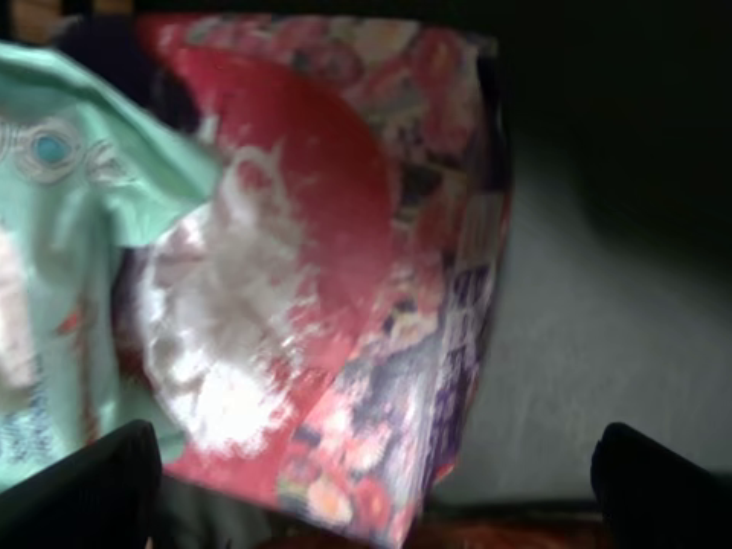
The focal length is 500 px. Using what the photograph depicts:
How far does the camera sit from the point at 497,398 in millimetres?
164

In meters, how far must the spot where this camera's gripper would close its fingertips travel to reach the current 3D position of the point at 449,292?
0.037

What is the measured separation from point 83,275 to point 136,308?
0.016m

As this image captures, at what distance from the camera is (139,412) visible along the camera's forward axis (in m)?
0.133

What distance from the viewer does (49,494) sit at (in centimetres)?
6.8

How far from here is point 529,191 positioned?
14.5 centimetres

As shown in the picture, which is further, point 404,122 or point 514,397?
point 514,397

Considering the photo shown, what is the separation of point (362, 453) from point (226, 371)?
0.039 metres

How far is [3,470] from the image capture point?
118mm

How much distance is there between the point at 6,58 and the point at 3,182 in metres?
0.026

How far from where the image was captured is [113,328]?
12.6cm

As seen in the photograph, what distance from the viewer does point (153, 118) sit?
110 millimetres

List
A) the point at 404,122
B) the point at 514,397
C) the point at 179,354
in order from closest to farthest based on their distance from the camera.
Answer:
the point at 404,122 < the point at 179,354 < the point at 514,397

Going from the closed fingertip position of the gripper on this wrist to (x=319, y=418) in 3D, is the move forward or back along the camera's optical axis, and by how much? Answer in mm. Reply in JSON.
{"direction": "forward", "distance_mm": 26}

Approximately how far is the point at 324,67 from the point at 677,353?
0.124 metres

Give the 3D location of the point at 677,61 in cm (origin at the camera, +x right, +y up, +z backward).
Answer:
(8.0, 5.5, -12.5)

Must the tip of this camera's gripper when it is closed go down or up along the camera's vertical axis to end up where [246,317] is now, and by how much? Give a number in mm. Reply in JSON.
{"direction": "up", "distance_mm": 24}

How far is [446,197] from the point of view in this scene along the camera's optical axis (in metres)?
0.104

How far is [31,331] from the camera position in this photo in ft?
0.362

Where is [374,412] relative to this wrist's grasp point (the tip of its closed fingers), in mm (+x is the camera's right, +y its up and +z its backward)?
(2, 1, -21)

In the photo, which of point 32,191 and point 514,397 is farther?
point 514,397

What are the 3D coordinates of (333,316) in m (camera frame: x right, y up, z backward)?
(-0.007, -0.009, -0.111)

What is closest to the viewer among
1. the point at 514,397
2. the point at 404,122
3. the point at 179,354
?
the point at 404,122

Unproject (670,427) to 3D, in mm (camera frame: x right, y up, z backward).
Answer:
(90, -46, -144)

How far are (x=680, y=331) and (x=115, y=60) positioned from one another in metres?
0.164

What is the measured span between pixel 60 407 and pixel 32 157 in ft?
0.187

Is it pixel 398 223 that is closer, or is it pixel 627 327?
pixel 398 223
